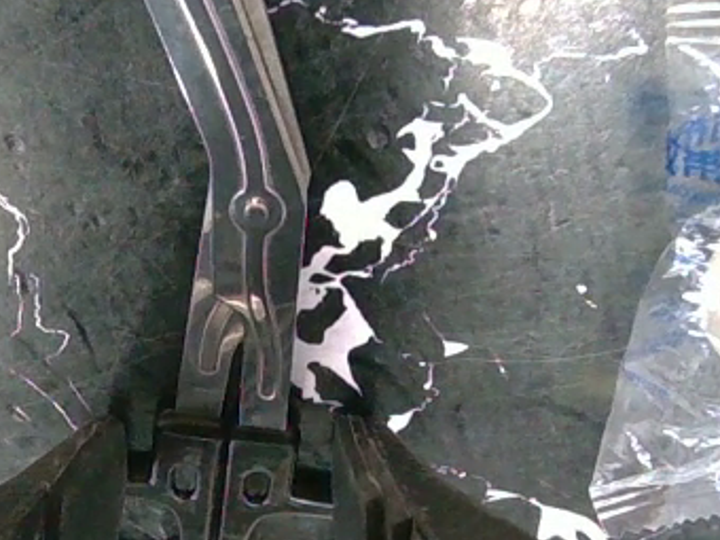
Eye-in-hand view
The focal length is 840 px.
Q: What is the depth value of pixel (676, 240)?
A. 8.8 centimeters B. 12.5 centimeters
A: B
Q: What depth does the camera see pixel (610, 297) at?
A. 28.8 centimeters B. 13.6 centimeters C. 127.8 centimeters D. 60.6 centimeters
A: B
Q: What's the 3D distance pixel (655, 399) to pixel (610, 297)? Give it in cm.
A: 1.8 centimeters.
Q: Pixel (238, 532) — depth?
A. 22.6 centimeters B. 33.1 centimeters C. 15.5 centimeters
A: C
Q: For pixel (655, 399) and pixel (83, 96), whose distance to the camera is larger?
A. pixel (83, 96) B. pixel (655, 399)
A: B
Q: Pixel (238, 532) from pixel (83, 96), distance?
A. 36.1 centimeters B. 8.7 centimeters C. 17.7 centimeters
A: B
